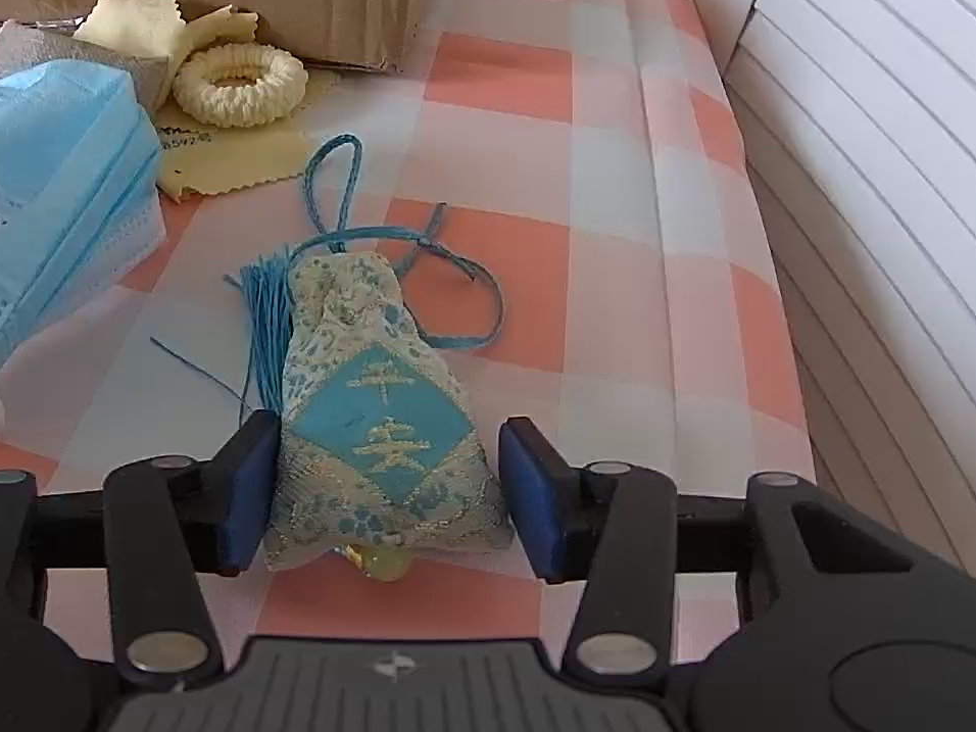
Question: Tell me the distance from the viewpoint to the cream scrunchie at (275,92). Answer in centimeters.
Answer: About 24.8 cm.

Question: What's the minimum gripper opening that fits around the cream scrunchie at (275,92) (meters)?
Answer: About 0.045 m.

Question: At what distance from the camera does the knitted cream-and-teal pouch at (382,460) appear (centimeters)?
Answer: About 12.8 cm.

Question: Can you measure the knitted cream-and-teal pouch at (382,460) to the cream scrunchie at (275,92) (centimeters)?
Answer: About 15.4 cm.

